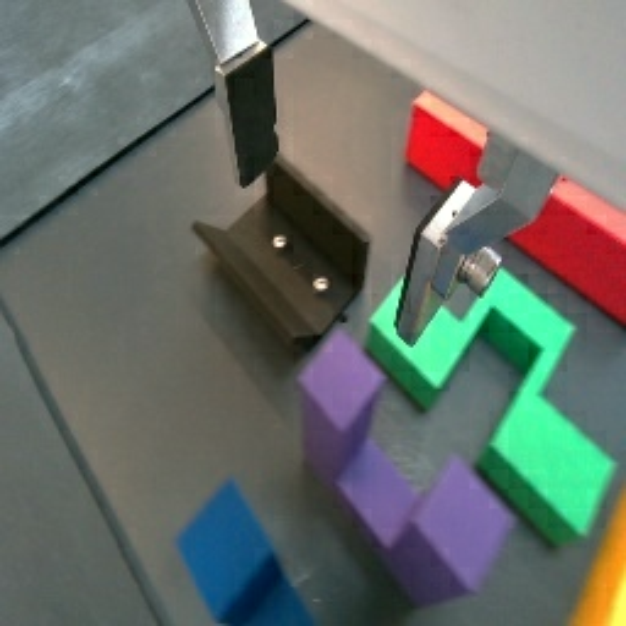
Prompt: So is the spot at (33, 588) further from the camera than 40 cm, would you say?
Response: no

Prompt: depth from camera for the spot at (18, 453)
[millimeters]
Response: 250 mm

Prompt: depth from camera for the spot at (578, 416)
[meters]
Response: 0.280 m

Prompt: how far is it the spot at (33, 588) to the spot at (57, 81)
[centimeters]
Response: 34.7 cm

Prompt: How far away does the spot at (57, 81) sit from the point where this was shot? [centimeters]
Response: 37.7 cm

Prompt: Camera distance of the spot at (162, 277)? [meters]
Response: 0.342 m

